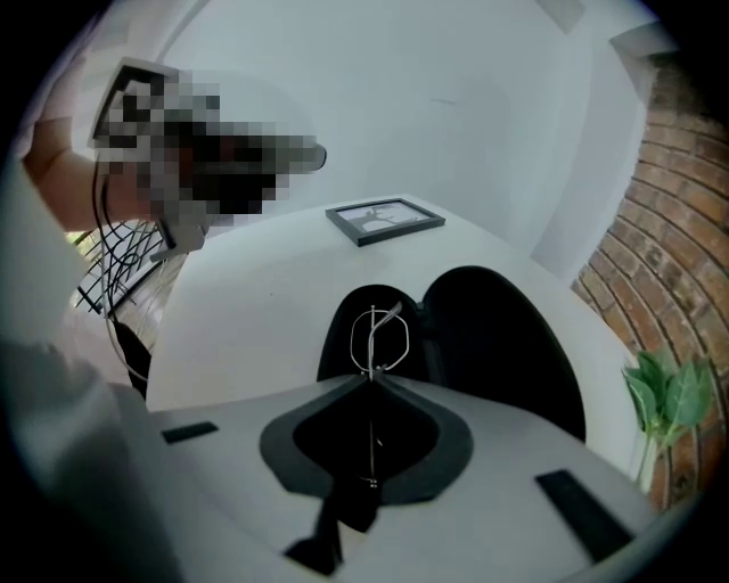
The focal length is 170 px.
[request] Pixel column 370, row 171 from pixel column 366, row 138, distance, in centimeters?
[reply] 11.9 centimeters.
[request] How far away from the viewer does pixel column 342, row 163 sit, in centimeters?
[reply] 54.6 centimeters.
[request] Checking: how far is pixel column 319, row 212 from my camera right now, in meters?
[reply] 0.367 meters.
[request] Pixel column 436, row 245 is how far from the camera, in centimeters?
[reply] 26.8 centimeters.
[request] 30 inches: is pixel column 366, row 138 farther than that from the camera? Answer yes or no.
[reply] No.
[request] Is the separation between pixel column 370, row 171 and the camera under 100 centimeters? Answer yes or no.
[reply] Yes.
